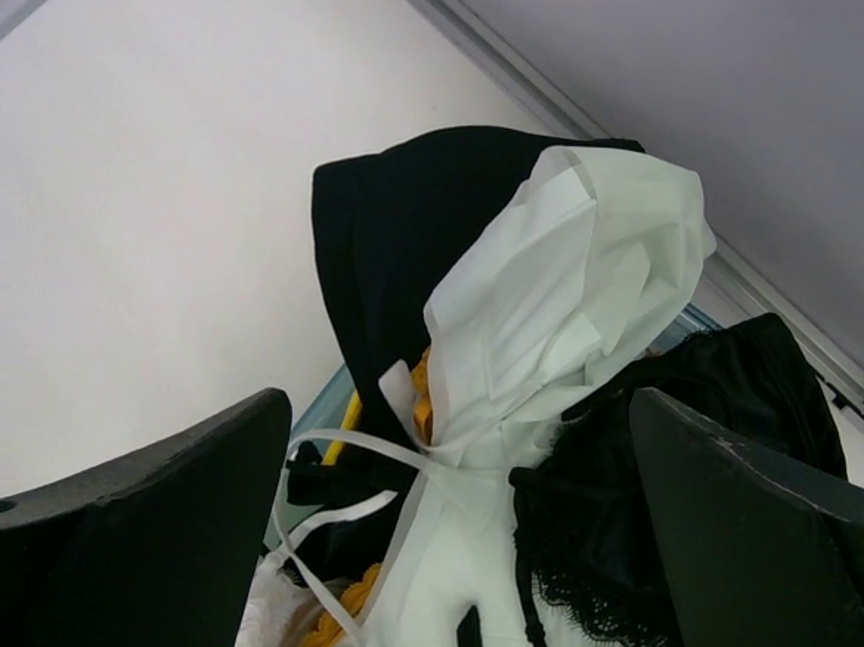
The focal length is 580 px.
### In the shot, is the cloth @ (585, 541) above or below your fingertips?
Below.

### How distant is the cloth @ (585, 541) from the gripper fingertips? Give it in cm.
Approximately 13.1 cm.

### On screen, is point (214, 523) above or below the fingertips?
Below.

